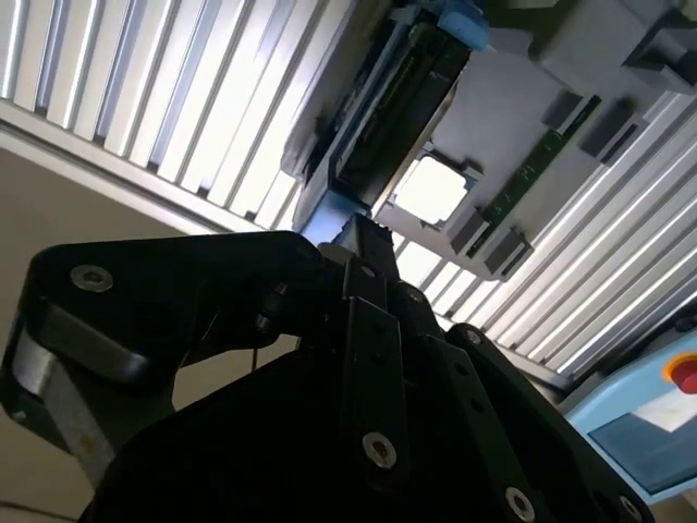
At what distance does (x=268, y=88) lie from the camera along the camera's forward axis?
0.293 meters

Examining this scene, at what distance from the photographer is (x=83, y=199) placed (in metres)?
0.335

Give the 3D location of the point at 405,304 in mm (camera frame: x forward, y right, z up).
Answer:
(114, 15, -10)

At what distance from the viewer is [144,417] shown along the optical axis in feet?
0.212

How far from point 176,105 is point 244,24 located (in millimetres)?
73

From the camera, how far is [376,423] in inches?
2.63

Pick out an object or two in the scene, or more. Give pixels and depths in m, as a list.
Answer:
- disk (392, 98): 0.153 m

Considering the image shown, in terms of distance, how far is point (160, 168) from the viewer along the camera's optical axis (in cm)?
32.1

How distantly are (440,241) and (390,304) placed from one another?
237 mm

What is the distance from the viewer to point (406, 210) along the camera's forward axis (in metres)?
0.327

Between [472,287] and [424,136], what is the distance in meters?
0.244

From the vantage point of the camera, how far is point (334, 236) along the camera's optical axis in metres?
0.171

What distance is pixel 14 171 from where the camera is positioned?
323 millimetres

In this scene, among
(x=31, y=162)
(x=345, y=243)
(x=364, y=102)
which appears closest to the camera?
(x=345, y=243)

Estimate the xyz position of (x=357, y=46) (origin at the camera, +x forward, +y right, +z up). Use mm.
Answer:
(276, 6, 142)

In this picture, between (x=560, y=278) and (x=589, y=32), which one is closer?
(x=589, y=32)

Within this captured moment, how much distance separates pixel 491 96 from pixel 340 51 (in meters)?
0.106

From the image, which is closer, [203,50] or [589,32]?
[589,32]
